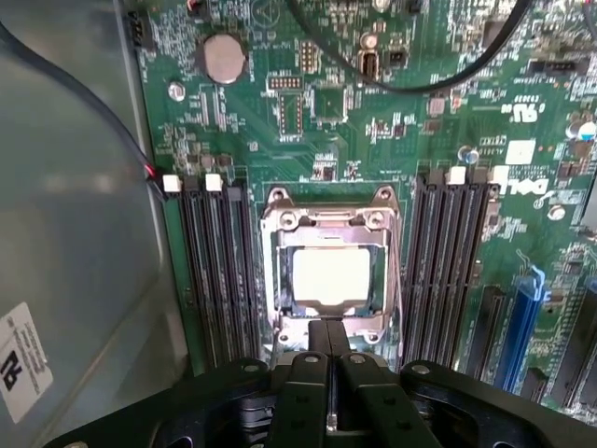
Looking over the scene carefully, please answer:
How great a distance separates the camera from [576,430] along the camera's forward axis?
2.81 inches

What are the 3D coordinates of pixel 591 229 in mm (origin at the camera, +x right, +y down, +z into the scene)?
(158, 0, 195)

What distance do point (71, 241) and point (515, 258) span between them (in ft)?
0.71

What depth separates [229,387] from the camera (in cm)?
9.1

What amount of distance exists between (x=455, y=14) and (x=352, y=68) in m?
0.06

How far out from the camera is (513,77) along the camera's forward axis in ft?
0.55

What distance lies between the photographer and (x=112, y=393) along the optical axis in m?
0.15

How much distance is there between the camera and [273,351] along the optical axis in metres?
0.22

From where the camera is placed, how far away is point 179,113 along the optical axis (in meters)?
0.18

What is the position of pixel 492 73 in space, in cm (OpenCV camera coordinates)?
(9.0, -7.2, 16.8)

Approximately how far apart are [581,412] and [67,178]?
318mm

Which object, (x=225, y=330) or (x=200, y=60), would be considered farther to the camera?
(x=225, y=330)

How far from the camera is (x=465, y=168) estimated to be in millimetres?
185

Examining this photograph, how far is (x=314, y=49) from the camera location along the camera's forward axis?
6.53 inches

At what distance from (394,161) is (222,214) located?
94 millimetres

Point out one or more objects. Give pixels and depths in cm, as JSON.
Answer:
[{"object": "cpu", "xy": [330, 275], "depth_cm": 20.4}]

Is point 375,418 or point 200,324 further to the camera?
point 200,324

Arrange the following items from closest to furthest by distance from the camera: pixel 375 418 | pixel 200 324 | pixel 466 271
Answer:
pixel 375 418
pixel 466 271
pixel 200 324
